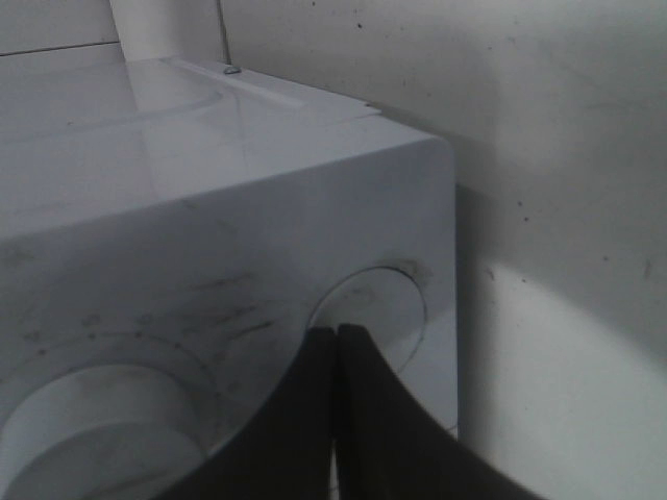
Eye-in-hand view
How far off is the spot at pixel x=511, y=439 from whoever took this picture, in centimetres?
16.7
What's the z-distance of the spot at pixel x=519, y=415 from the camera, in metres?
0.160
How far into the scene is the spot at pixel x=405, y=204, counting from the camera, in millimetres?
123
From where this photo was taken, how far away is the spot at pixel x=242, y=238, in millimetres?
106
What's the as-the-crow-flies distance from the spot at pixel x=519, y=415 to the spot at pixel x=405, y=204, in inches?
3.2
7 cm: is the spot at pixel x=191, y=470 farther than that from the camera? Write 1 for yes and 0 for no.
1
